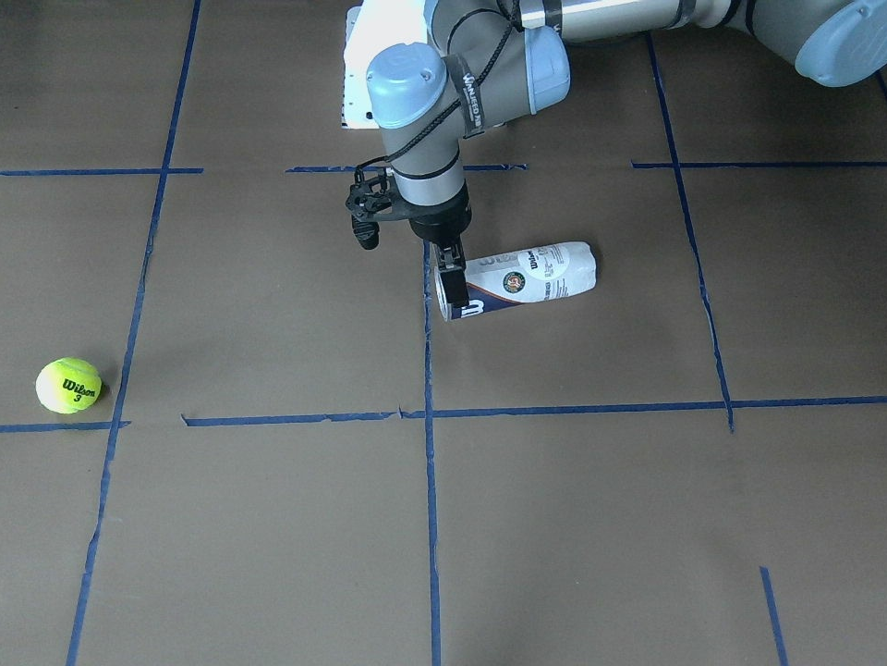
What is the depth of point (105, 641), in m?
0.712
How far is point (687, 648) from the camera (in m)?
0.733
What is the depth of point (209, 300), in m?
0.881
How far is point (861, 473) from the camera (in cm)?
82.6
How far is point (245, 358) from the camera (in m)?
0.852
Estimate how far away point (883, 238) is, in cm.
98.1
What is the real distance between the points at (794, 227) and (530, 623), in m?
0.701
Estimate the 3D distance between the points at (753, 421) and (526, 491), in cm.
32.3
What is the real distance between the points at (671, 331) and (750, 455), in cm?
19.3
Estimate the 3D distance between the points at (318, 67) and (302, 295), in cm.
43.1
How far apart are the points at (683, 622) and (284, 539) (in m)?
0.481
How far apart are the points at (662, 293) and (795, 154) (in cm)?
36.2
